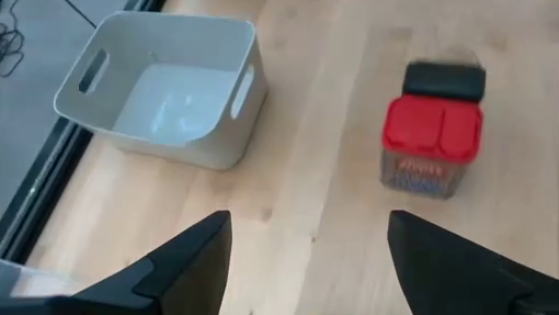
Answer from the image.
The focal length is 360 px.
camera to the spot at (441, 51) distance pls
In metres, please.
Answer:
0.377 m
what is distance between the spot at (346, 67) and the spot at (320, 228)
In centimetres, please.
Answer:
18.3 cm
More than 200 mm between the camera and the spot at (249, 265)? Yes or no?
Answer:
yes
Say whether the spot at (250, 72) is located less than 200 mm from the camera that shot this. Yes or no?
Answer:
no
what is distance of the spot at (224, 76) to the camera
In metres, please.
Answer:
0.424 m
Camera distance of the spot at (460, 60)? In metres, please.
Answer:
0.369 m
